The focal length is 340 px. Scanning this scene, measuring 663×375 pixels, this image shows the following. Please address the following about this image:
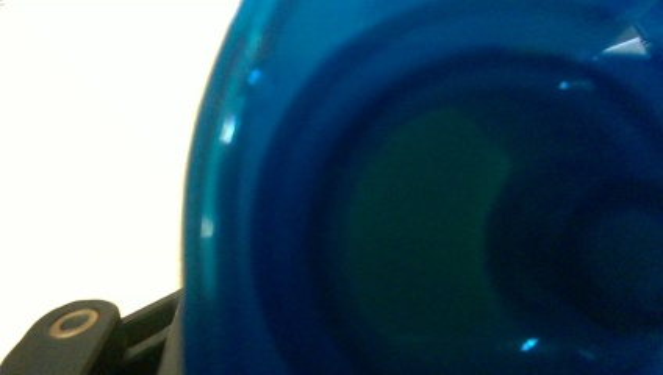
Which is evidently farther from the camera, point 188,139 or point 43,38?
point 43,38

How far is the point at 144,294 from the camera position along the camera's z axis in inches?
9.12

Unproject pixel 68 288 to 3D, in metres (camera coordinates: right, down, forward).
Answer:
(-0.186, 0.071, 0.237)

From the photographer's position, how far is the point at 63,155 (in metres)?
0.250

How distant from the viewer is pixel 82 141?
250 mm

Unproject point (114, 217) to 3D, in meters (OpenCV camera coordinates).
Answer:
(-0.155, 0.021, 0.241)

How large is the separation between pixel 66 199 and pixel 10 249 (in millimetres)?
54

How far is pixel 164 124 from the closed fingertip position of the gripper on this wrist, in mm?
194

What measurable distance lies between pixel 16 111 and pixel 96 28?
0.087 m

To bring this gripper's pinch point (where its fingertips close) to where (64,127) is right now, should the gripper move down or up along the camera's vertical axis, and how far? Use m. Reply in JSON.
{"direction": "up", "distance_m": 0.053}

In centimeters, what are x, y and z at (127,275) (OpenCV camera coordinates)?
(-14.2, 6.1, 23.5)

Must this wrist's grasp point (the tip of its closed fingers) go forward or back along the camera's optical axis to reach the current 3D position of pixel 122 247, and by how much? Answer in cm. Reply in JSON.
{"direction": "forward", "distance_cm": 12.4}

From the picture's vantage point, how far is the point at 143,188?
24.2cm

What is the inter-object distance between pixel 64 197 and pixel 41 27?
0.139 m

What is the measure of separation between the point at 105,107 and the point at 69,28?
0.074m

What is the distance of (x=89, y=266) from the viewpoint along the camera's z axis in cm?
23.8

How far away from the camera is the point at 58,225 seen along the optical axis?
0.244m

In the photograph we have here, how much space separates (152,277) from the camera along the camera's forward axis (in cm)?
23.3

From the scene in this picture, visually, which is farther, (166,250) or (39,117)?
(39,117)

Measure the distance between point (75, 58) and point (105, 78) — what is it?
31 mm

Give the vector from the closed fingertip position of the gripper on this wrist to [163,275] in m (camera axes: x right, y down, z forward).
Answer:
(-0.125, 0.053, 0.119)

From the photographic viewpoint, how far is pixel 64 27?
26.3 cm

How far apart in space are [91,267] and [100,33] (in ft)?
0.582

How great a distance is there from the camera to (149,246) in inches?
9.29
